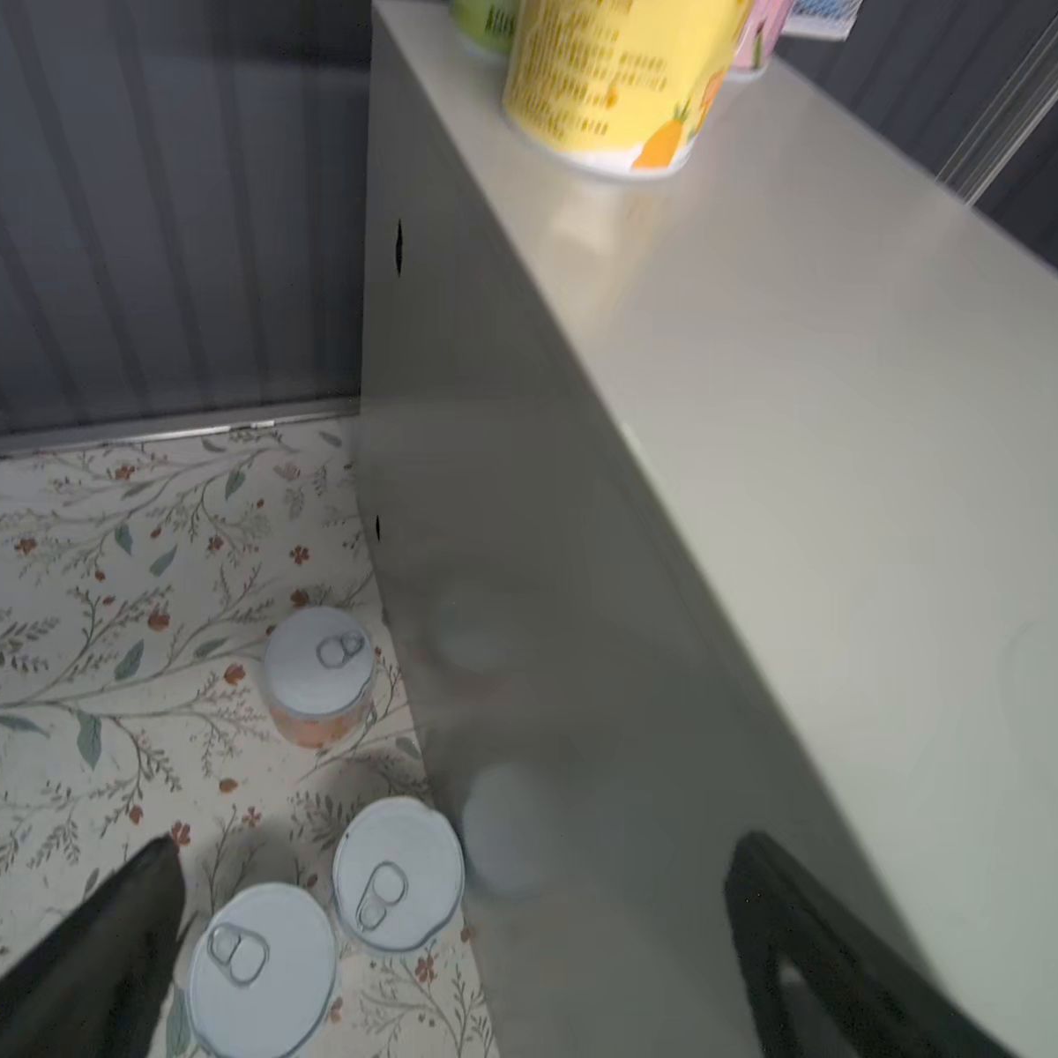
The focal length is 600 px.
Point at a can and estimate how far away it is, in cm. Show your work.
Location: (616, 68)
Endpoints: (505, 88), (718, 88)
Span in the image = 718 − 505 = 213 px
Physical span ≈ 7.2 cm
Distance = focal length × physical span / span in the image = 600 × 7.2 / 213 = 20.3 cm
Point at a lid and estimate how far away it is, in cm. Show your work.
Location: (264, 960)
Endpoints: (189, 970), (335, 970)
Span in the image = 335 − 189 = 146 px
Physical span ≈ 7.3 cm
Distance = focal length × physical span / span in the image = 600 × 7.3 / 146 = 30.0 cm
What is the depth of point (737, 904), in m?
0.092
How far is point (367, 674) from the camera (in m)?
0.400
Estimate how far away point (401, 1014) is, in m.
0.352
